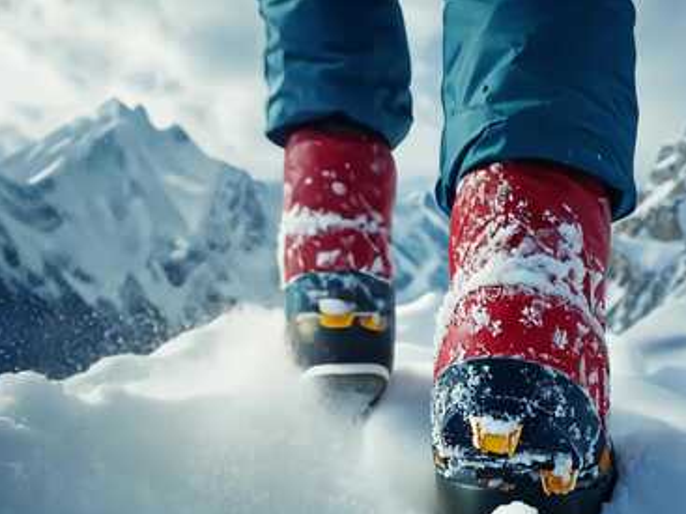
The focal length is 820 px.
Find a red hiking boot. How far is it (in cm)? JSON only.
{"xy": [526, 350], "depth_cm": 53.6}
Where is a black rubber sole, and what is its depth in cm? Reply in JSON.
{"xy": [488, 499], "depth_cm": 52.2}
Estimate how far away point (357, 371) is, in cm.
65.3
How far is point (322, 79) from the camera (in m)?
0.712
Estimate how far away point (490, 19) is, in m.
0.576
